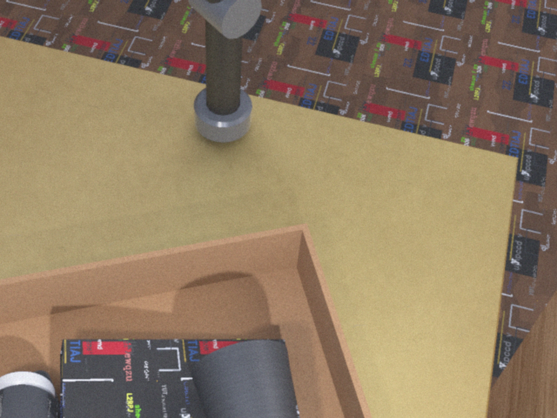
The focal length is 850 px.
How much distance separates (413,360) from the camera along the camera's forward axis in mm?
855

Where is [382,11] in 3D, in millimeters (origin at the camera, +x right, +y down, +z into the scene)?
(267, -507, 2183)

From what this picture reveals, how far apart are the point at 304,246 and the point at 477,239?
0.216 metres

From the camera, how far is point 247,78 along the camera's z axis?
201.7cm

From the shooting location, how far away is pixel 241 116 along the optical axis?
0.982m

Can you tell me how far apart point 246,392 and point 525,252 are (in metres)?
1.216

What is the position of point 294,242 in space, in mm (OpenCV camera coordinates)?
(16, 34, 864)

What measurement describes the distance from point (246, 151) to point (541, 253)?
3.252 feet

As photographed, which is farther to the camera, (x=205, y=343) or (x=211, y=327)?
(x=211, y=327)

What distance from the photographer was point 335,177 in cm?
98.4

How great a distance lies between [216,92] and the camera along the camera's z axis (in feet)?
3.123

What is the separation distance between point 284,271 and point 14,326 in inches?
11.06

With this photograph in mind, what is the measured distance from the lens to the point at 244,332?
85.8 centimetres

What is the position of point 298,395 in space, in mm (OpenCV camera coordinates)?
(20, 181, 822)

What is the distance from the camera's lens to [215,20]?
2.786ft

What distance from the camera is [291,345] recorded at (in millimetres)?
853

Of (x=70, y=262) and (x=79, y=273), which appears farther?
(x=70, y=262)

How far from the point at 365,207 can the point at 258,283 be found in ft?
0.526

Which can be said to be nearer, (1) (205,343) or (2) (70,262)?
(1) (205,343)

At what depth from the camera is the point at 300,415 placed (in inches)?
31.91

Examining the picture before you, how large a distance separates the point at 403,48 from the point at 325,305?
1.419 m
